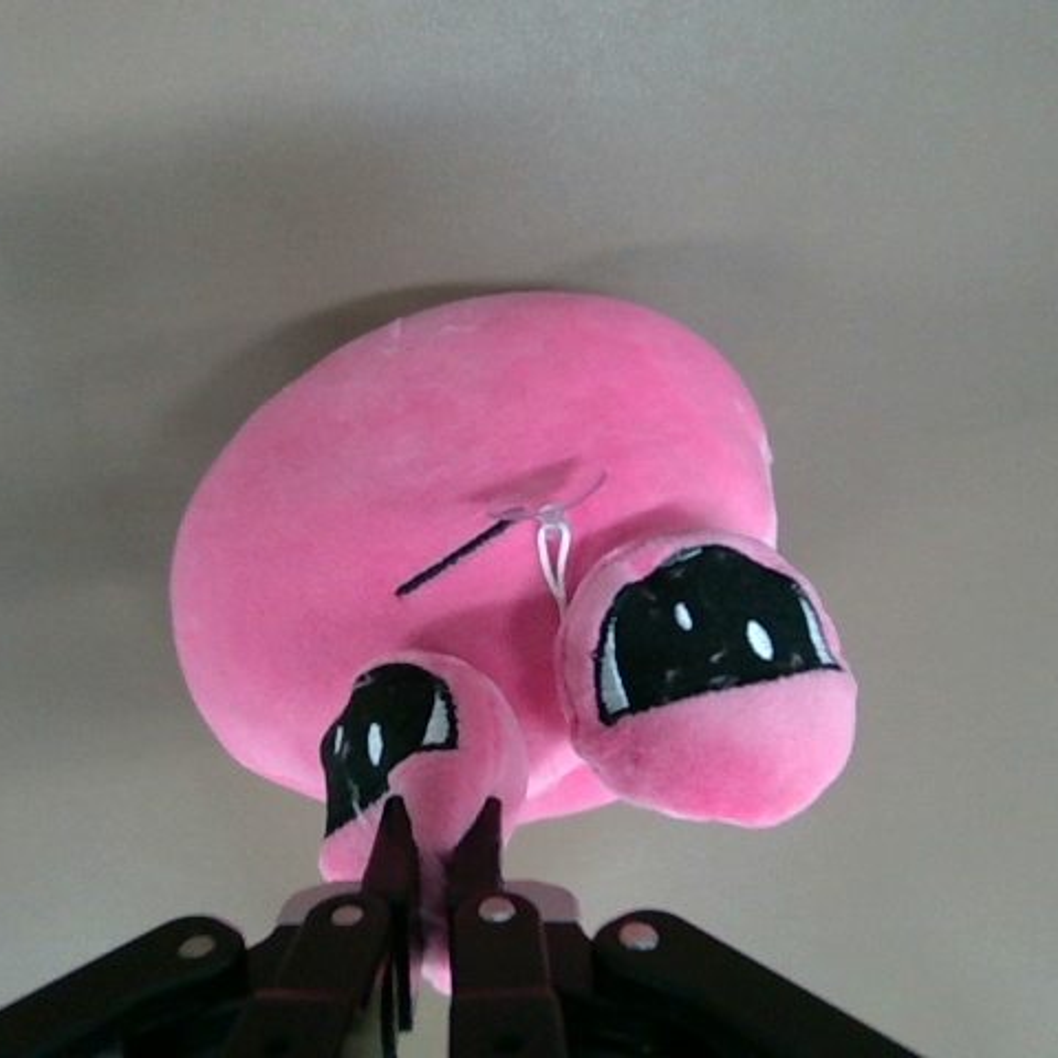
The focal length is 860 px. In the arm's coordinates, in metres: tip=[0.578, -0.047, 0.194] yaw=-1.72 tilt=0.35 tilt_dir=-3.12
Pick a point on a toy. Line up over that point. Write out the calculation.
Toy: pixel (481, 571)
Where the gripper would land: (434, 463)
Error right in the picture ≈ 0.012 m
Error up in the picture ≈ 0.024 m (as if seen from straight overhead; perspective puts the point's pixel below the landing spot)
Picture right, in the arm's axes = (cos(yaw), sin(yaw)) = (cos(-1.72), sin(-1.72)) = (-0.149, -0.989)
Picture up, in the arm's axes = (-sin(yaw), cos(yaw)) = (0.989, -0.149)
Move = error right * picture right + error up * picture up = 0.012 * (-0.149, -0.989) + 0.024 * (0.989, -0.149) = (0.022, -0.015) m
Goal = tip + move = (0.578, -0.047) + (0.022, -0.015) = (0.600, -0.062) m
Distance to move = sqrt(0.022^2 + (-0.015)^2) = 0.027 m
Lined up already (within 0.02 m)? 0.027 >= 0.02, so no
